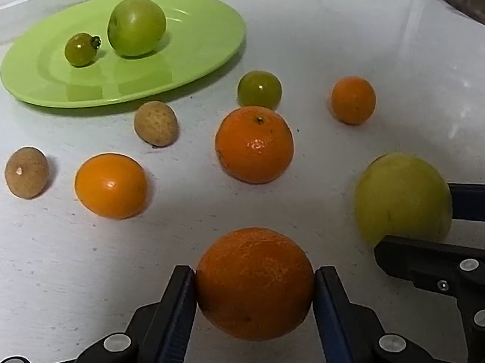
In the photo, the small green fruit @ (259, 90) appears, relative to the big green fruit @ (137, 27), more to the right.
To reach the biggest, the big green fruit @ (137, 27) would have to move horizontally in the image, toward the right.
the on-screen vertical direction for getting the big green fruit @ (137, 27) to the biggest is down
